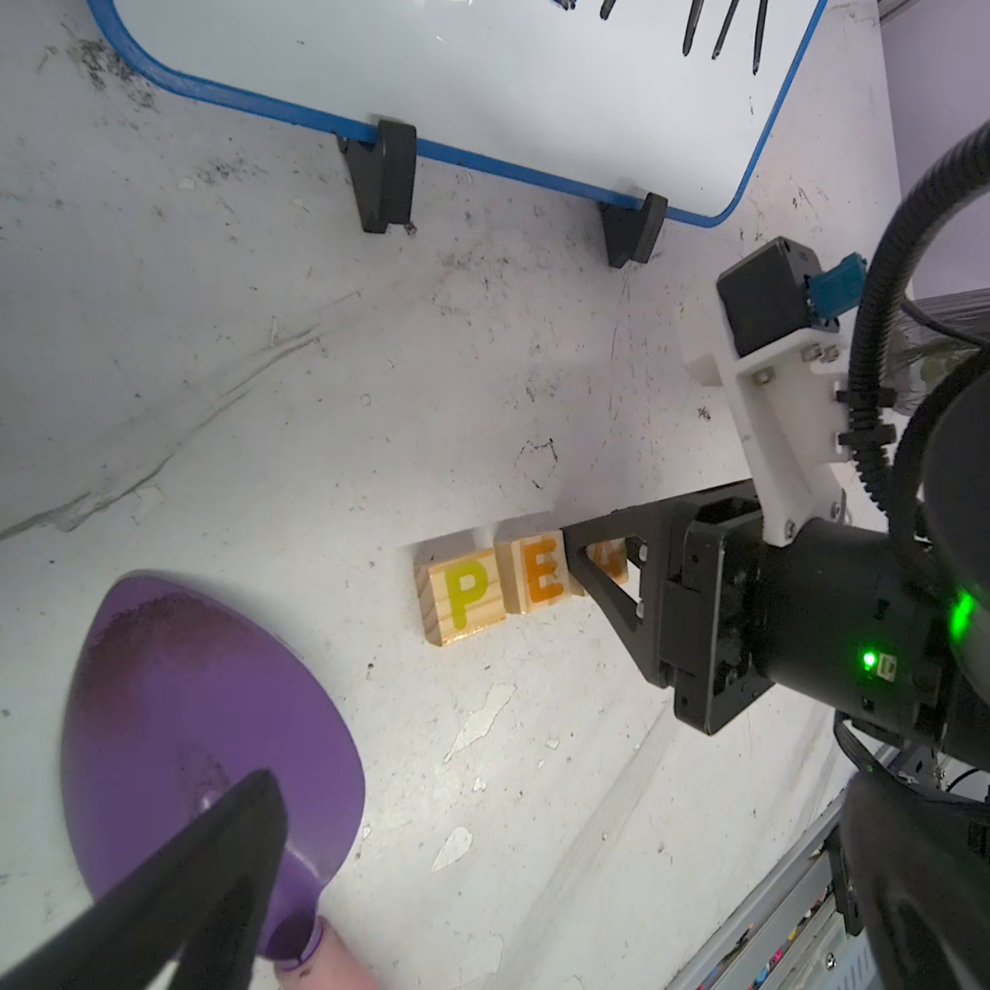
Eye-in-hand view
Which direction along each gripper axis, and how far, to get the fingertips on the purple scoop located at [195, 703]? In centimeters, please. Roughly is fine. left: 11, down: 3, forward: 5
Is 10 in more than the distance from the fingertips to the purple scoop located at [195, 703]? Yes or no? Yes.
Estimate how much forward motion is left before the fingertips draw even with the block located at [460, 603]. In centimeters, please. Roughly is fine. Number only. 11
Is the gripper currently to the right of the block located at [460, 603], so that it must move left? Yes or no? Yes.
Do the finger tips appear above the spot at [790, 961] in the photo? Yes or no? Yes.
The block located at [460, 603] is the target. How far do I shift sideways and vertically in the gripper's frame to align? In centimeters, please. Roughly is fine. left: 4, down: 5
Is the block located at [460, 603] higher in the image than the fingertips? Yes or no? Yes.
